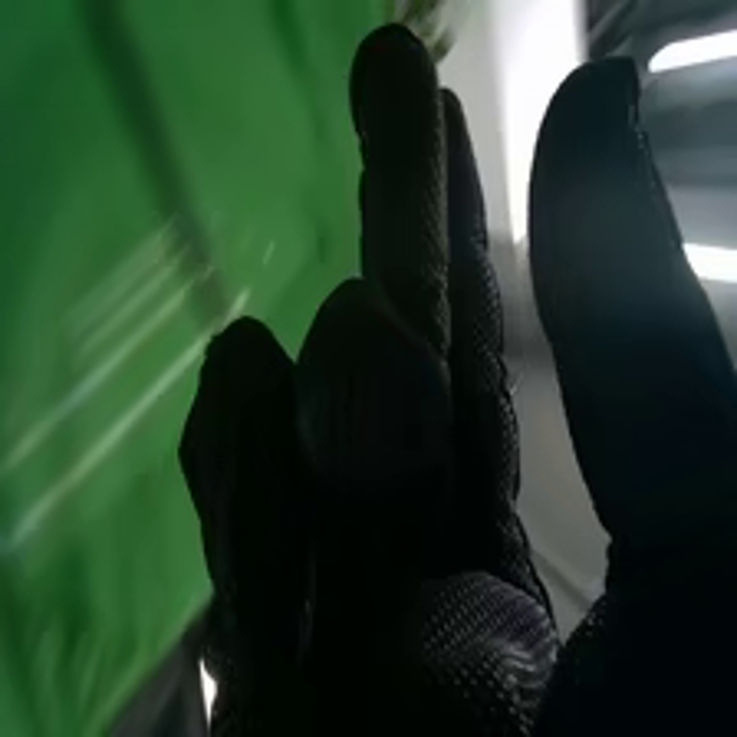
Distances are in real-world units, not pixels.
The point at column 169, row 37 lies at a distance from the point at column 228, row 238 of about 13.8 in.
The range from the camera to the point at column 228, row 238 is 47.8 in.
Looking through the camera, the point at column 136, row 274 is about 42.3 in away.
From where the picture was taken, the point at column 77, row 202 is about 38.2 in away.
The point at column 235, row 225 and the point at column 136, row 274 are 11.7 in apart.
